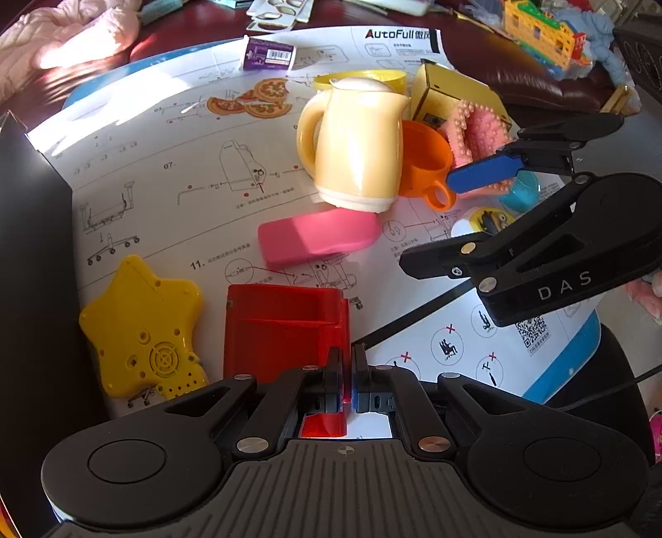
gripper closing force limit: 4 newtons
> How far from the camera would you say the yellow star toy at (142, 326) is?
163 mm or so.
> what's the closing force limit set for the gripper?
it's set to 4 newtons.
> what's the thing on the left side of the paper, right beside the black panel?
it's a yellow star-shaped plastic piece with small holes in it.
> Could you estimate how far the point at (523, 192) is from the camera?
It's about 292 mm away.
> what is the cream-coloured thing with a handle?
it looks like a toy pitcher or kettle.
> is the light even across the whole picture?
no, there's a bright patch of glare on the upper left of the paper while other areas are darker.
